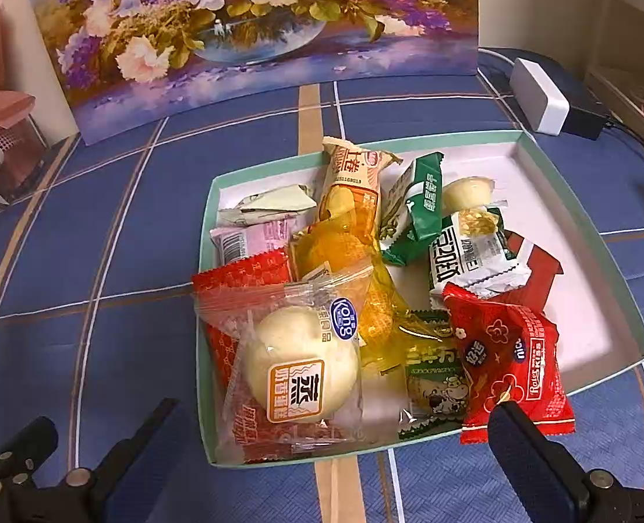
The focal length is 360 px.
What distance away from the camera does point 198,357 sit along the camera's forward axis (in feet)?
0.81

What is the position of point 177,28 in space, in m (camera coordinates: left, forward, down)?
(0.186, 0.365, -0.304)

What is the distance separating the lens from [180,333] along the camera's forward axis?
0.943ft

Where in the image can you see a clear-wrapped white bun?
(301, 370)

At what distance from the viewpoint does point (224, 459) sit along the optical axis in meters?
0.21

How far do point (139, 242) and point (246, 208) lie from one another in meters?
0.15

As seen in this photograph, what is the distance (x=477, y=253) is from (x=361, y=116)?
256 millimetres

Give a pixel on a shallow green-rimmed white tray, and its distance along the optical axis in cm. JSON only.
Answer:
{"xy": [587, 236], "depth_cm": 24.2}

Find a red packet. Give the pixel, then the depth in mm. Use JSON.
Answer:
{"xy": [511, 370], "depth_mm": 143}

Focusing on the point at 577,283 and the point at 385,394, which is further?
the point at 577,283

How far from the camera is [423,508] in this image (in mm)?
175

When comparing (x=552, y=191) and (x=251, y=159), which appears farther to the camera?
(x=251, y=159)

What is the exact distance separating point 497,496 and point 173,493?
9.10 inches

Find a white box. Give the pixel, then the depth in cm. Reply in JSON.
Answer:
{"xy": [540, 96], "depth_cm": 32.2}

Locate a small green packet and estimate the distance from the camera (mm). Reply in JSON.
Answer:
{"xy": [432, 387], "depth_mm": 196}

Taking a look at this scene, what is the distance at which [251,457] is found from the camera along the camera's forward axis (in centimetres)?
19.7

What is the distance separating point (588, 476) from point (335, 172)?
0.25m

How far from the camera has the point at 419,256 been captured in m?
0.25

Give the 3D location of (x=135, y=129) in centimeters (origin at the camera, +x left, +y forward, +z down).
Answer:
(27.6, 45.7, -20.1)

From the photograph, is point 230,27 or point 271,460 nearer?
point 271,460

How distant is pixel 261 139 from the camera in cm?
39.6

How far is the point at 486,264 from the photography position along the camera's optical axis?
200 mm
